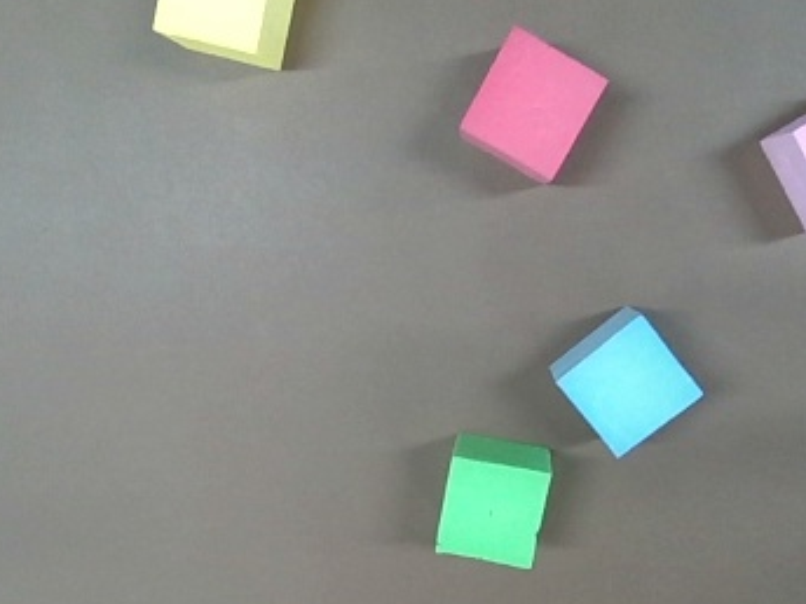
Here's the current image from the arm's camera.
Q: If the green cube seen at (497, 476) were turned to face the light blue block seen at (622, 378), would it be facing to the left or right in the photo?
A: right
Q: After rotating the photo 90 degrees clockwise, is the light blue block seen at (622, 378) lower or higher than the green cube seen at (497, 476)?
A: lower
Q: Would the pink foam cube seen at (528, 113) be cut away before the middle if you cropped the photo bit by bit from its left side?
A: no
